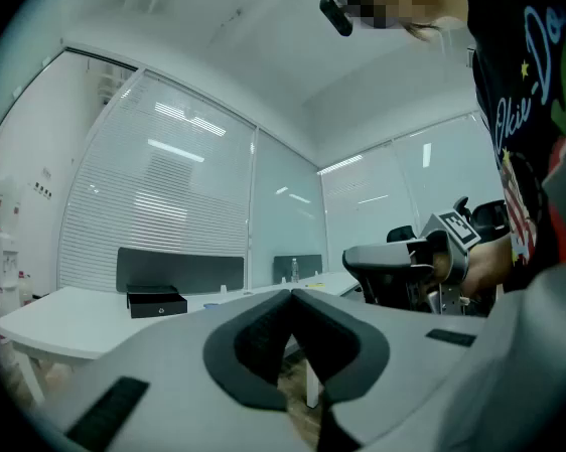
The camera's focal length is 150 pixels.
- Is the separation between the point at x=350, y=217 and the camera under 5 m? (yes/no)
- yes
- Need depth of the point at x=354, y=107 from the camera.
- Around 1.86 m.
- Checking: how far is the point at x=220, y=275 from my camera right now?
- Looks like 0.97 m.
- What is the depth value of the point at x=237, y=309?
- I'd estimate 0.08 m.
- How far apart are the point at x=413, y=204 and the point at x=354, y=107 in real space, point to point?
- Somewhere around 1.78 m.
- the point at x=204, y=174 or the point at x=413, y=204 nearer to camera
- The point at x=204, y=174 is closer to the camera.
